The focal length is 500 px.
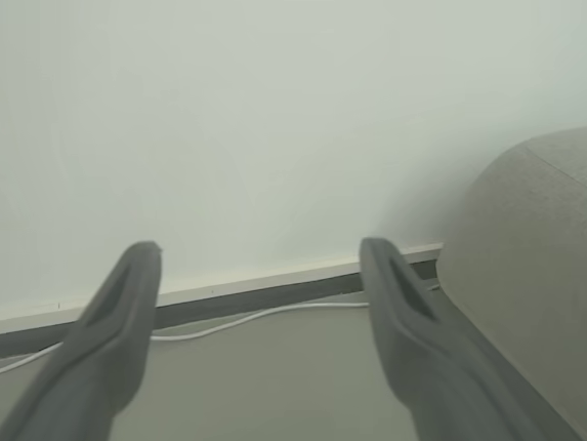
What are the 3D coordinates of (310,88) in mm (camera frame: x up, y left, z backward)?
(163, -23, -614)

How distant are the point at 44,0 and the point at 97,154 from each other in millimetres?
170

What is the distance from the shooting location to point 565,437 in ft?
1.79

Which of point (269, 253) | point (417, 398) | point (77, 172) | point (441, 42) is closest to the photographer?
point (417, 398)

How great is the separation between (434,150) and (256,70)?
0.32 m

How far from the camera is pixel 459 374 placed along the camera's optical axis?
0.08 meters

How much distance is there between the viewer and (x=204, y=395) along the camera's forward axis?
650 millimetres

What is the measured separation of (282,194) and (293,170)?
0.04 metres

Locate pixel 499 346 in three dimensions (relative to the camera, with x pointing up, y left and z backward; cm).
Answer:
(-15.4, -25.3, -61.7)

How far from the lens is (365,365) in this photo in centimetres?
72.4

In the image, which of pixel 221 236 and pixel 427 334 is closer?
pixel 427 334

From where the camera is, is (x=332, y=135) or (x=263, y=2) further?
(x=332, y=135)

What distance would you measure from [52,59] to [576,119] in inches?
30.81

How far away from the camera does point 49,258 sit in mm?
613

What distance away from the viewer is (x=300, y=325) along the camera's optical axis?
77.7 cm

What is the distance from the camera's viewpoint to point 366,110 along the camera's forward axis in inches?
26.13

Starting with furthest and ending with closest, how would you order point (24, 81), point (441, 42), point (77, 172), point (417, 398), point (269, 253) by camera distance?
point (269, 253)
point (441, 42)
point (77, 172)
point (24, 81)
point (417, 398)

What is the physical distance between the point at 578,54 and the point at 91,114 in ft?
2.26

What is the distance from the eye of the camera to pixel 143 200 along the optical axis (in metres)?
0.62

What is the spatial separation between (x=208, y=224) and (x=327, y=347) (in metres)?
0.26

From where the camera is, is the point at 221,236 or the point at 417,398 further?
the point at 221,236

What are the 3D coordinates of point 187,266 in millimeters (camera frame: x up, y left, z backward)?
(-65, 148, -704)

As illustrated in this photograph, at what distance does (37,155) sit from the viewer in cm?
53.3
